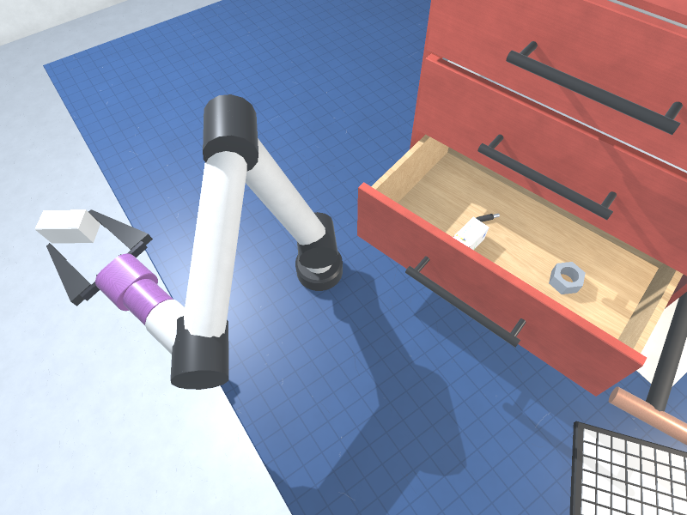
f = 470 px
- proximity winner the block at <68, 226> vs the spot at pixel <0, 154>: The block at <68, 226>.
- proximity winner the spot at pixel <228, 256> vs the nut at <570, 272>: The spot at pixel <228, 256>.
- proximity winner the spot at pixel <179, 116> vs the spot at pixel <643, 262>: The spot at pixel <643, 262>.
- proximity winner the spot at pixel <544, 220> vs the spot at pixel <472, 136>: The spot at pixel <472, 136>.
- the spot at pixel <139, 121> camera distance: 104cm.
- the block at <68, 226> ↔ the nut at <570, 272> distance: 68cm.
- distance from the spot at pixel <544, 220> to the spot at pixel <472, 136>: 21cm.
